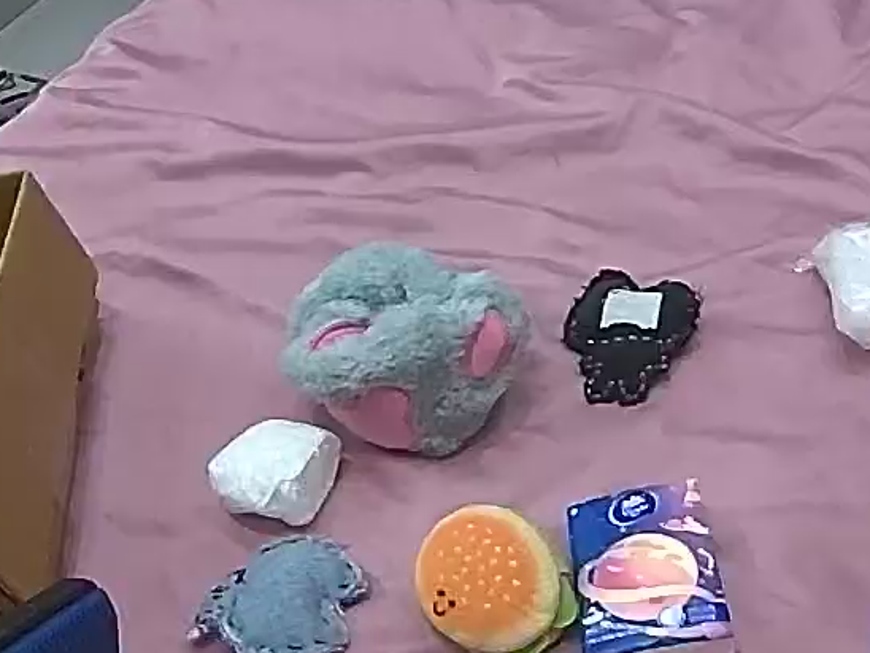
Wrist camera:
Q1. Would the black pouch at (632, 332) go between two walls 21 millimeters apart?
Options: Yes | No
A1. No

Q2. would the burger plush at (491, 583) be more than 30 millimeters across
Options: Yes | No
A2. Yes

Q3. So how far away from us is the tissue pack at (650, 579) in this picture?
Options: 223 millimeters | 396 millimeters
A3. 396 millimeters

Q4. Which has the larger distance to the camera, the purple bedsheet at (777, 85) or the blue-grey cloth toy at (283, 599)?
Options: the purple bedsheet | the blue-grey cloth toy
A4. the purple bedsheet

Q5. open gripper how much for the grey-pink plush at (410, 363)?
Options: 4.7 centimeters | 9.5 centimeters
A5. 9.5 centimeters

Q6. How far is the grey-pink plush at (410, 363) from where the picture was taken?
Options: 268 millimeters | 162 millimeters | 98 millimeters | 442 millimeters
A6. 442 millimeters

